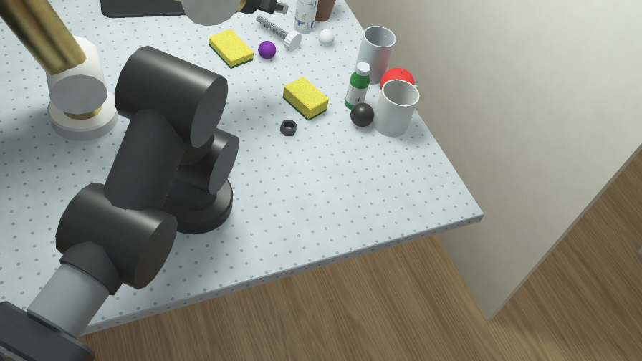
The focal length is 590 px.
- Estimate the distance that separates the ball near 266,49 and the nut near 289,124. Report lengths in feet.
- 0.7 feet.
- Estimate the distance that separates the bottle near 357,85 and the sponge near 231,49. Report lengths in feet.
- 1.0 feet.
- Estimate the distance that separates the spot at pixel 187,202 and the spot at pixel 407,236. Report lengths in feet.
- 1.4 feet.
- Estimate the distance that separates the spot at pixel 537,260 and the spot at pixel 237,64. Report lengths in feet.
- 3.1 feet.
- Estimate the distance that separates the spot at pixel 232,145 and the spot at pixel 170,213. Report lengths in feet.
- 0.6 feet.
